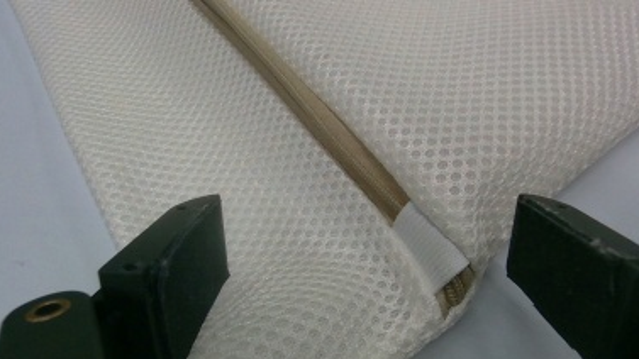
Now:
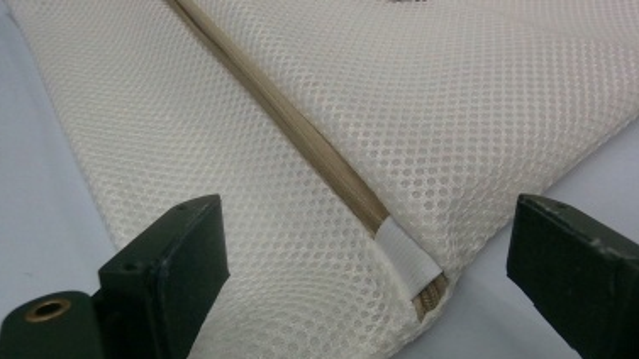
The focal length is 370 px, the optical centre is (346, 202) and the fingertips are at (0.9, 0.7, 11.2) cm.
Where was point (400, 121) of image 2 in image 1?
[421, 97]
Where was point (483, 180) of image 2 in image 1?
[515, 162]
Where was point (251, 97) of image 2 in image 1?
[256, 72]
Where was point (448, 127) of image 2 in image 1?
[474, 104]
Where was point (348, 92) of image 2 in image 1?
[363, 65]
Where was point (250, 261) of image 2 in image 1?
[256, 250]
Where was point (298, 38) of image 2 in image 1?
[307, 6]
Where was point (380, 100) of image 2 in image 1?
[398, 74]
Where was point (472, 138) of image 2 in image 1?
[501, 115]
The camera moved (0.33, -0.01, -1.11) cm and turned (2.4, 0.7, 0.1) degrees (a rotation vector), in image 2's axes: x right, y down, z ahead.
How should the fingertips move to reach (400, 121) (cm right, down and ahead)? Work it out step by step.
In image 1: (421, 97)
Lens distortion: small
With the camera's turn undone = (421, 97) rotated by (-2.4, -0.7, -0.1) degrees = (415, 114)
Parallax in x = 415 − 400 = 15 px
Pixels from centre = 415 − 346 = 69 px
Depth = (focal length × move right − pixels from centre × move ahead) ÷ parallax = (370 × 0.33 − 69 × (-1.11)) ÷ 15 = (122.1 − (-76.59)) ÷ 15 = 198.69 ÷ 15 = 13.2 cm
Right of the camera = (x − centre x) × depth ÷ focal length = (400 − 346) × 13.2 ÷ 370 = 1.9 cm
Down from the camera = (y − centre y) × depth ÷ focal length = (121 − 202) × 13.2 ÷ 370 = -2.9 cm
From the fingertips = (right, down, depth) − fingertips = (1.9, -2.9, 13.2) − (0.9, 0.7, 11.2) = (1.0, -3.6, 2.0) cm
Between the fingers? no
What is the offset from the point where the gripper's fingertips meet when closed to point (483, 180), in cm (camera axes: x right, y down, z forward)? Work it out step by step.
In image 1: (515, 162)
Lens distortion: small
With the camera's turn undone = (515, 162) rotated by (-2.4, -0.7, -0.1) degrees = (509, 178)
Parallax in x = 509 − 483 = 26 px
Pixels from centre = 509 − 346 = 163 px
Depth = (focal length × move right − pixels from centre × move ahead) ÷ parallax = (370 × 0.33 − 163 × (-1.11)) ÷ 26 = (122.1 − (-180.93)) ÷ 26 = 303.03 ÷ 26 = 11.7 cm
Right of the camera = (x − centre x) × depth ÷ focal length = (483 − 346) × 11.7 ÷ 370 = 4.3 cm
Down from the camera = (y − centre y) × depth ÷ focal length = (180 − 202) × 11.7 ÷ 370 = -0.7 cm
From the fingertips = (right, down, depth) − fingertips = (4.3, -0.7, 11.7) − (0.9, 0.7, 11.2) = (3.4, -1.4, 0.5) cm
Between the fingers? maybe
